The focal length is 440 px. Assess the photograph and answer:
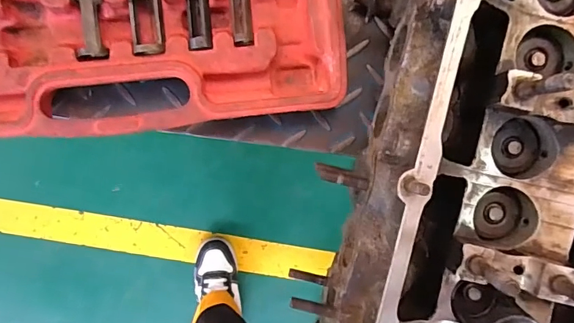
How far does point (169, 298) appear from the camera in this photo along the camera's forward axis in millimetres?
1107

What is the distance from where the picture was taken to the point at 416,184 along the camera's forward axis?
0.224 meters

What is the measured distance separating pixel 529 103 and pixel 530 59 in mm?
47

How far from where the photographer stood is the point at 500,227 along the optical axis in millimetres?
263

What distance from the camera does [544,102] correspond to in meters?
0.235

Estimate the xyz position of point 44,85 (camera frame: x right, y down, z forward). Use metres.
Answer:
(-0.178, -0.056, 0.312)

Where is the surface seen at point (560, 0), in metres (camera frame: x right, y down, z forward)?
(0.153, -0.090, 0.254)

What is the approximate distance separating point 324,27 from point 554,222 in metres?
0.192

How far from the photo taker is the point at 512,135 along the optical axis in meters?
0.259

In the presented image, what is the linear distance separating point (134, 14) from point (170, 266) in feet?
2.834

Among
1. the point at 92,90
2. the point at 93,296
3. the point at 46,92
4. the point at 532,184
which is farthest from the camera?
the point at 93,296

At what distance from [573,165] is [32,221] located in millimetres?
1107

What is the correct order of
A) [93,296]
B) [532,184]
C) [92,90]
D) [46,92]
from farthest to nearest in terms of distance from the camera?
[93,296] → [92,90] → [46,92] → [532,184]

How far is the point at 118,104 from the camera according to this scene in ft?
1.147

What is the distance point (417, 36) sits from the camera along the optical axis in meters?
0.262

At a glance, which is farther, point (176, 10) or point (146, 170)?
point (146, 170)

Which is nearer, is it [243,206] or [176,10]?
[176,10]

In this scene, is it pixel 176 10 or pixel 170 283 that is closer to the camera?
pixel 176 10

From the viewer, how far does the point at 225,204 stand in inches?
42.44

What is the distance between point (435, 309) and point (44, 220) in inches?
40.49

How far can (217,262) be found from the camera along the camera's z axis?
1011 mm

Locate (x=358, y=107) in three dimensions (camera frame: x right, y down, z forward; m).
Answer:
(0.057, -0.044, 0.356)

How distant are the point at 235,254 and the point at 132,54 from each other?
0.785 m
